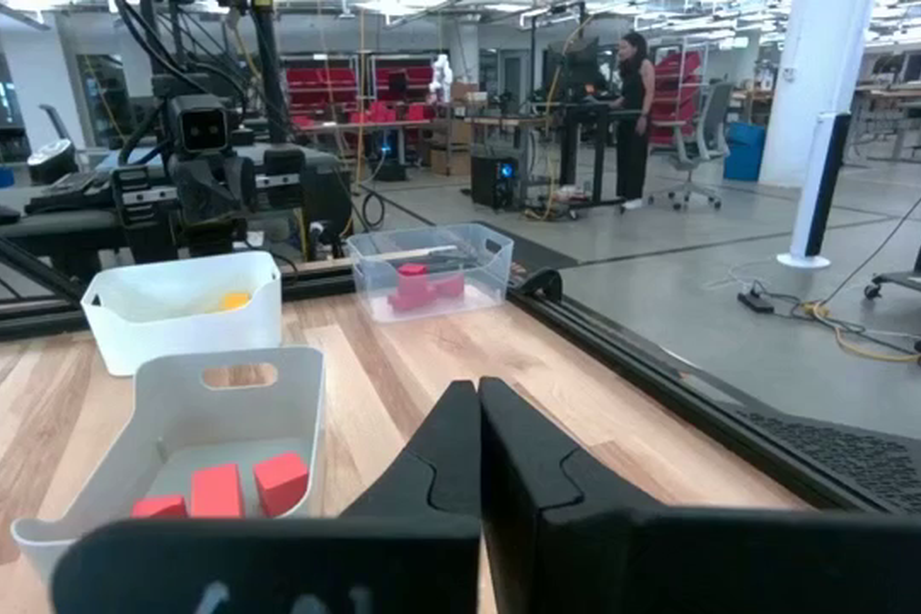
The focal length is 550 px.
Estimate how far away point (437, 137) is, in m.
5.231
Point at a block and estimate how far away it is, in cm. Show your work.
Position in the image: (217, 502)
Opposite edges: (191, 491), (241, 491)
Apparent size = 241 - 191 = 50 px
True size ~ 3.1 cm
Depth = focal length * true size / apparent size = 550 * 3.1 / 50 = 34.1 cm
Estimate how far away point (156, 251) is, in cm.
104.3
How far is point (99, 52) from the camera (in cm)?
430.9
